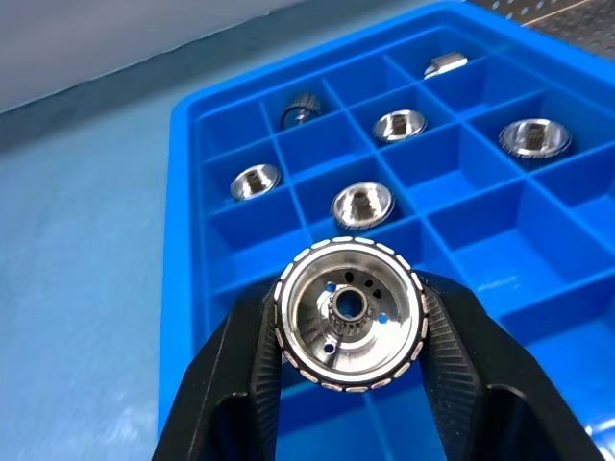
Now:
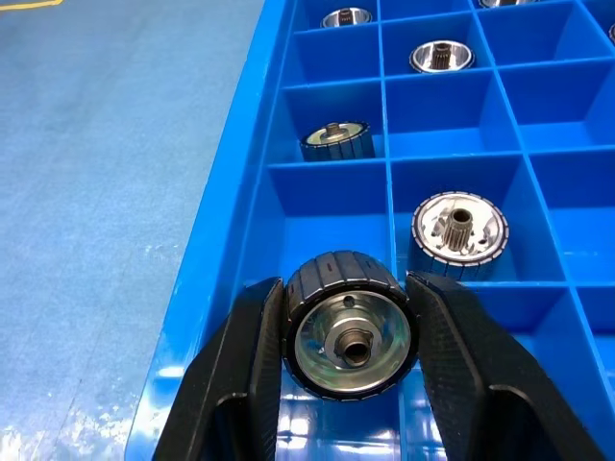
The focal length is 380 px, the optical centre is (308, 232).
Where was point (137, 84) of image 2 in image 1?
[27, 310]
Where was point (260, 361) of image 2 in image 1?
on the gripper
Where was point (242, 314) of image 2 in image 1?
on the gripper
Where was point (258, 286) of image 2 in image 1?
on the gripper
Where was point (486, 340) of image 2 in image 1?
on the gripper
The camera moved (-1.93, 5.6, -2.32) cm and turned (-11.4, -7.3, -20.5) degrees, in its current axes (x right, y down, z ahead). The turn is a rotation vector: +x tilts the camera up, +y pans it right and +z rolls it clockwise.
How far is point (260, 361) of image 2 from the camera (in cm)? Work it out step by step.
Same point in image 1: it moves with the camera, so can't triangulate
Depth by eye ≈ 6.9 cm
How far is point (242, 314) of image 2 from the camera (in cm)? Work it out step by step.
Same point in image 1: it moves with the camera, so can't triangulate
Depth by eye ≈ 8.2 cm
